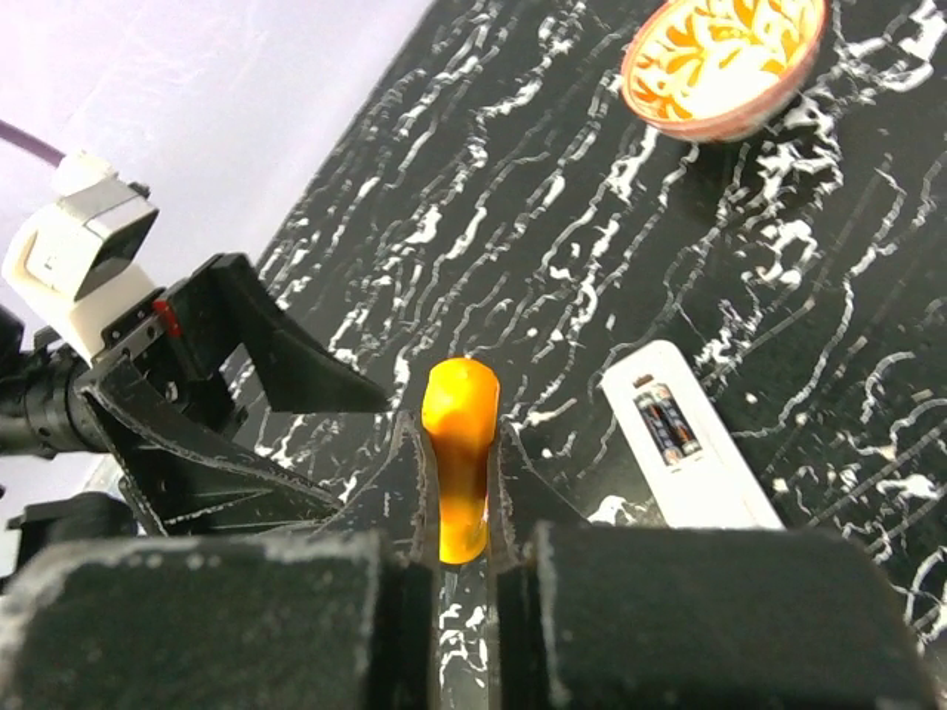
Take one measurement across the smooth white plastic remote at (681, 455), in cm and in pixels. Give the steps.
Physical span ~ 4.9 cm
Edge pixels: (645, 477), (725, 430)
Span in pixels = sqrt((725 - 645)**2 + (477 - 430)**2) = 93 px
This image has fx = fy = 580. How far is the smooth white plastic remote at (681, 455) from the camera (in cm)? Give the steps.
Distance from the camera = focal length * physical span / span in pixels = 580 * 4.9 / 93 = 30.6 cm
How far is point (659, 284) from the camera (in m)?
0.370
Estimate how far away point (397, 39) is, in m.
0.691
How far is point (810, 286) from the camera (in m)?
0.316
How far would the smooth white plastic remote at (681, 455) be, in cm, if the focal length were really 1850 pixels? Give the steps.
Distance from the camera = focal length * physical span / span in pixels = 1850 * 4.9 / 93 = 97.5 cm
